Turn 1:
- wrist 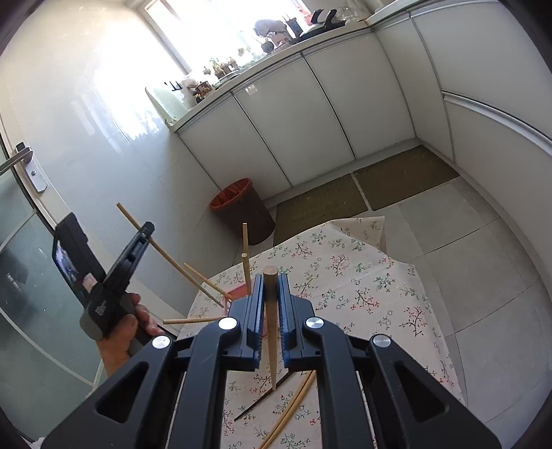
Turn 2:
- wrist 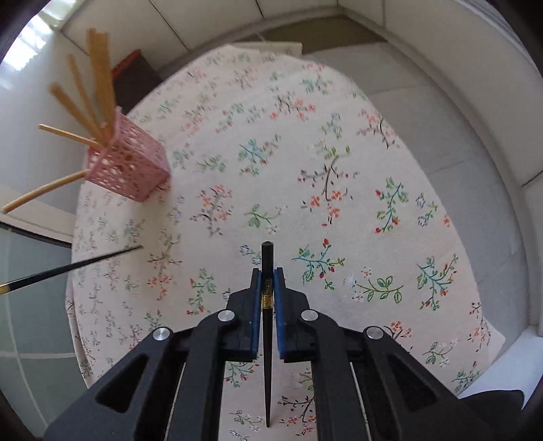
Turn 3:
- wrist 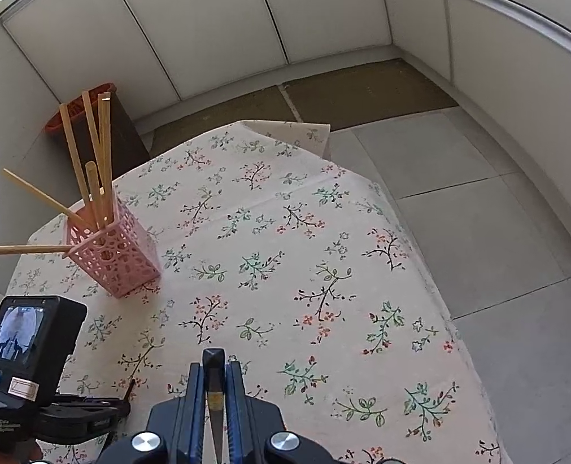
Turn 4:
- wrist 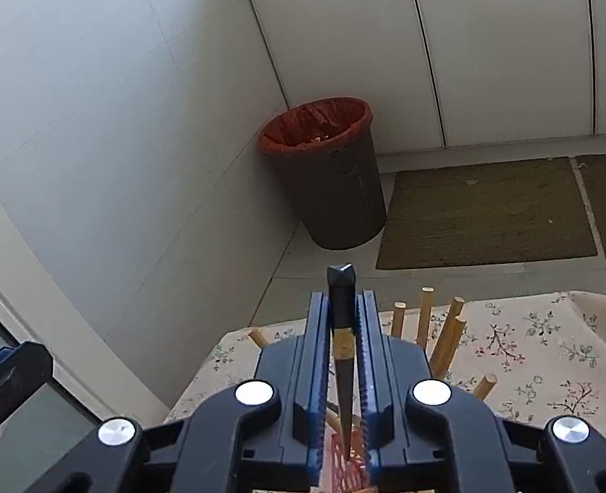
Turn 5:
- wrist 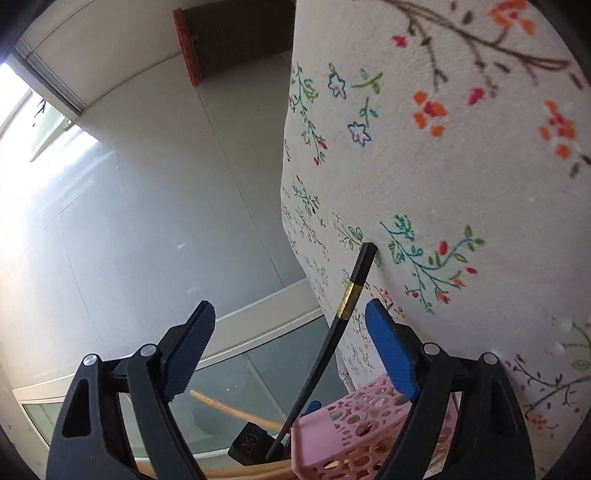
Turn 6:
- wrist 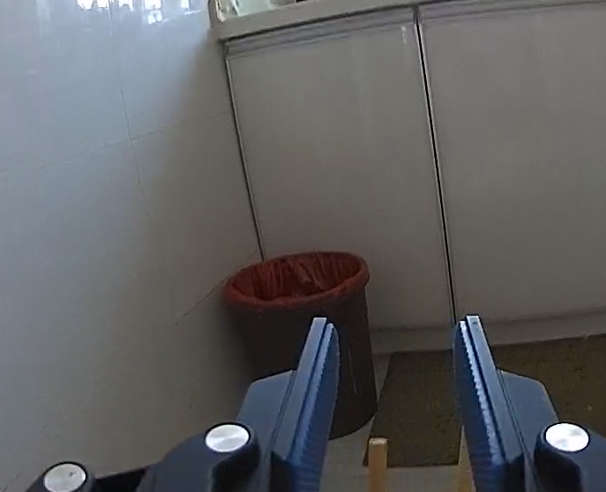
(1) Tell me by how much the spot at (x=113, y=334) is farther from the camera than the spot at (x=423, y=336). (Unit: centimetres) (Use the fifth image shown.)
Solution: 35.2 centimetres.
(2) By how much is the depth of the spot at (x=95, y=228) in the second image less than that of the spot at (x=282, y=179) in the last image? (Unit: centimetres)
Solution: 82.2 centimetres.
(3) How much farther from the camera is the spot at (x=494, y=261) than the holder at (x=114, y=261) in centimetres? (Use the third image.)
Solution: 24.1 centimetres.
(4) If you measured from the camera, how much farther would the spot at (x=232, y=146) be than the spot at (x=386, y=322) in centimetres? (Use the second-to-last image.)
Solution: 43.3 centimetres.
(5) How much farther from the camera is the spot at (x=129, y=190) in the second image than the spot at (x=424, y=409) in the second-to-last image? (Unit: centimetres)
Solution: 18.6 centimetres.
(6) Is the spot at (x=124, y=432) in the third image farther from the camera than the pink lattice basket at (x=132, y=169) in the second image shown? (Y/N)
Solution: Y.
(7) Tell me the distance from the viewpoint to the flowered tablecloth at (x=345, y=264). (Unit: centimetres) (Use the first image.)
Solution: 44.3 centimetres.
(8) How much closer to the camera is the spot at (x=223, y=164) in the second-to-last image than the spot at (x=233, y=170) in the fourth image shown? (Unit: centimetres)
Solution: 41.8 centimetres.
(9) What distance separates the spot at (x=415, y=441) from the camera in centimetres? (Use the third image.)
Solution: 22.0 centimetres.
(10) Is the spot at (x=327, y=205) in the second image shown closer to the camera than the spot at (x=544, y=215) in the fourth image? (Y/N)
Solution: Y.
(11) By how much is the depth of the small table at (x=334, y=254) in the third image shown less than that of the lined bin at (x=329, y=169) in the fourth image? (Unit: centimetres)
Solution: 56.2 centimetres.
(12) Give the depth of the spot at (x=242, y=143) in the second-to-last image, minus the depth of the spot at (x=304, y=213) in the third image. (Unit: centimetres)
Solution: 12.8 centimetres.
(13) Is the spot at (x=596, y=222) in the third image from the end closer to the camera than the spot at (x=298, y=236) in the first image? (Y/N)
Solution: N.
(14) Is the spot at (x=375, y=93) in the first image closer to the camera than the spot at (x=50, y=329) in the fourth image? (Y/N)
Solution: N.
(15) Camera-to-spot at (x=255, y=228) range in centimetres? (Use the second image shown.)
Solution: 19.5 centimetres.
